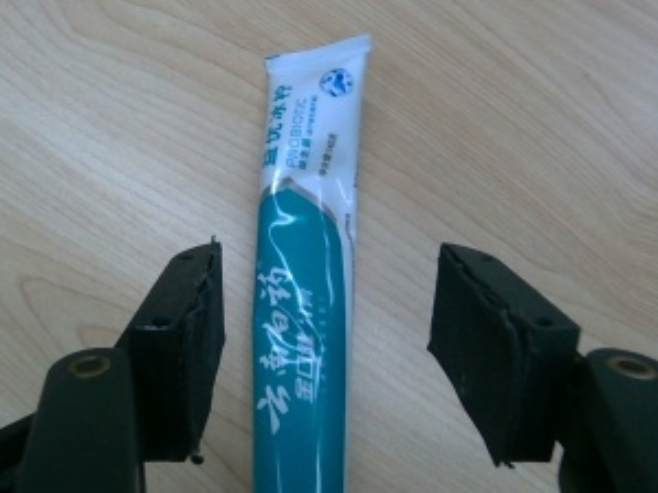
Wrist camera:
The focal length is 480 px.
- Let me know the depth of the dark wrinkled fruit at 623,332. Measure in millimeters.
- No dark wrinkled fruit in view
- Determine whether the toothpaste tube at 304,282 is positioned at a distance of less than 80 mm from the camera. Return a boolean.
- False
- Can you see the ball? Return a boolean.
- False
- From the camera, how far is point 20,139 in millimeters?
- 179 mm
